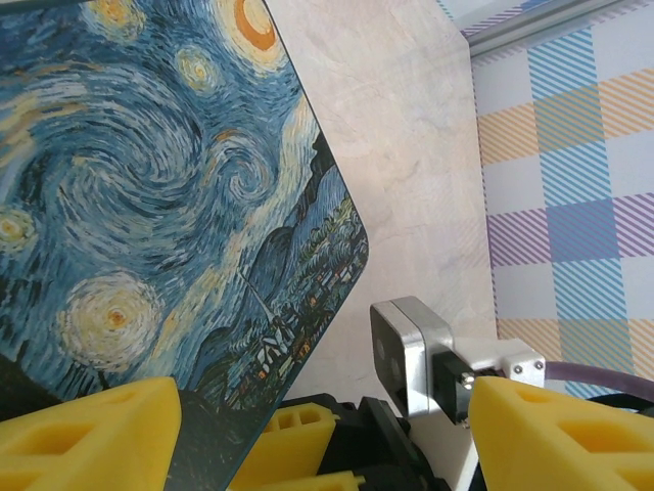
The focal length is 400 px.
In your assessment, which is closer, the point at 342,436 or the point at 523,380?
the point at 523,380

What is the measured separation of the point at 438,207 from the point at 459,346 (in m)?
0.333

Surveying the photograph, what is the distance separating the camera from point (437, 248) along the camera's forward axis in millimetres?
456

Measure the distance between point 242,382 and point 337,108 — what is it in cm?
25.2

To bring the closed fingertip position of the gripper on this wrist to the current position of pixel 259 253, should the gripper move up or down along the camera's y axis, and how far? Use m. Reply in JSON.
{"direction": "up", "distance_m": 0.033}

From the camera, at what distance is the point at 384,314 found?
17.5 cm

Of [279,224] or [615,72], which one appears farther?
[615,72]

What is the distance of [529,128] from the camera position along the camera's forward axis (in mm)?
654

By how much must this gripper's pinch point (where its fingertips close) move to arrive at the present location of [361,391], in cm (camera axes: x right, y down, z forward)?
(3.0, 7.5, 21.3)

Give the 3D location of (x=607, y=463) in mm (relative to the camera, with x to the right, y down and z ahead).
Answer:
(42, 31, 58)

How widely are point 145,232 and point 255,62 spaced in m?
0.076

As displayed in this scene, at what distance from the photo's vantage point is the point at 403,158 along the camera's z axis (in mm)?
408

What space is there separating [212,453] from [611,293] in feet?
2.145

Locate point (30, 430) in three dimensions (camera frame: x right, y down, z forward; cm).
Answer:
(-5.0, 3.1, 6.8)

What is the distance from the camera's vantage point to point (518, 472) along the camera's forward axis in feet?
0.239

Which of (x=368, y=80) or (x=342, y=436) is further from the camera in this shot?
(x=368, y=80)

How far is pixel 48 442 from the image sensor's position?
71mm

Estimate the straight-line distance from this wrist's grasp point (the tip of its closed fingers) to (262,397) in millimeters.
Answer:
42

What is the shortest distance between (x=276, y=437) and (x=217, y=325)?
0.301ft

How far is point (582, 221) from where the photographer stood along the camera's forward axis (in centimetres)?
60.4

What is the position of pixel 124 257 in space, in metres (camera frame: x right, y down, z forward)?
(-0.048, 0.003, 0.097)

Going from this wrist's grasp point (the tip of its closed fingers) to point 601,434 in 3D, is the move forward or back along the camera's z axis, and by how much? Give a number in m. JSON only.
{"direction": "back", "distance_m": 0.022}

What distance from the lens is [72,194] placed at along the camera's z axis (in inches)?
3.49

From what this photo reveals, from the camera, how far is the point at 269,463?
0.595 ft

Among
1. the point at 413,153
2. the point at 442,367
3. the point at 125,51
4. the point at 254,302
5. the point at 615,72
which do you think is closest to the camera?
the point at 125,51

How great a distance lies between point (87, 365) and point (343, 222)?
0.112m

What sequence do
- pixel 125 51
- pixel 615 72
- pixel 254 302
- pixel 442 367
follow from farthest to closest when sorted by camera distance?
pixel 615 72
pixel 442 367
pixel 254 302
pixel 125 51
